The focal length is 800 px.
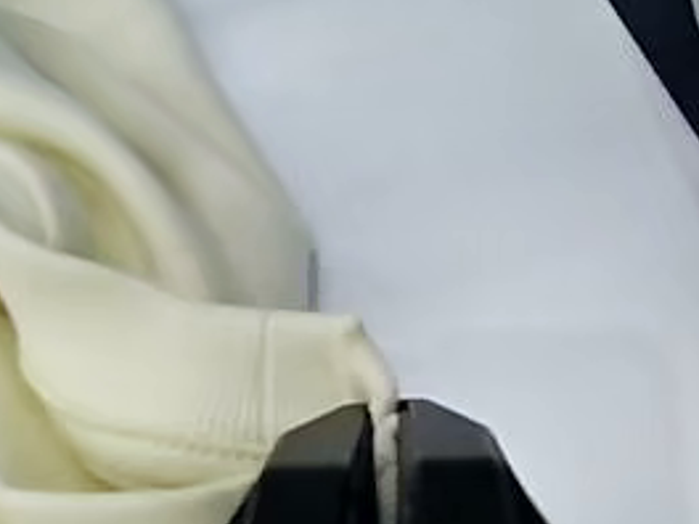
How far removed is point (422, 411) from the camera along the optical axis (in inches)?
3.44

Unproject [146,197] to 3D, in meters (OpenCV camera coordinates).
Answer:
(-0.031, -0.009, 0.132)

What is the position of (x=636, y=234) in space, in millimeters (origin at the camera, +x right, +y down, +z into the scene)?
(55, -6, 153)

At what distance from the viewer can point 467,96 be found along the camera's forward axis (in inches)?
7.39

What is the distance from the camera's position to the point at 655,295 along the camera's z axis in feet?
0.468

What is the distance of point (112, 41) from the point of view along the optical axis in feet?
0.582

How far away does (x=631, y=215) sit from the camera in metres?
0.156

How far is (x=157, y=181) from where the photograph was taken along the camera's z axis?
140 millimetres

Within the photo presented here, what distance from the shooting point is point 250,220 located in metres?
0.143

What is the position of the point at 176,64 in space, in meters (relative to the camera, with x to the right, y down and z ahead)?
(-0.033, -0.038, 0.174)

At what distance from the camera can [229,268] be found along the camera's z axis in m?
0.133

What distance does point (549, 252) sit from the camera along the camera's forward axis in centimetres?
15.4
